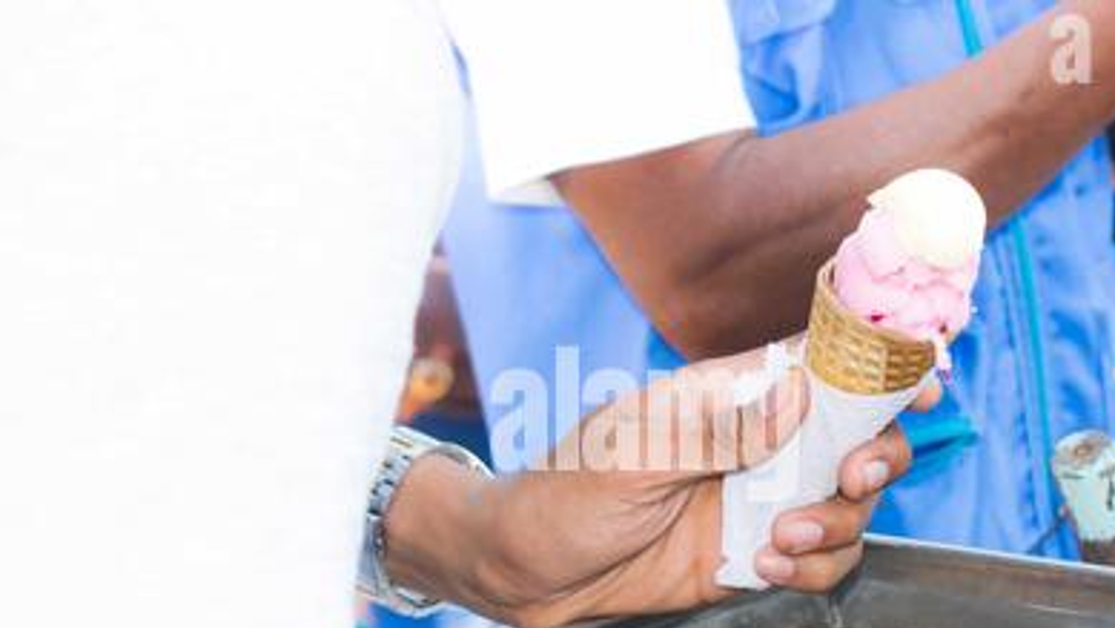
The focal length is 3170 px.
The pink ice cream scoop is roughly 1.9 in across.
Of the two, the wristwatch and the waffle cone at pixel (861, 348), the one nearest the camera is the waffle cone.
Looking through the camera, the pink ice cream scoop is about 43.9 in away.
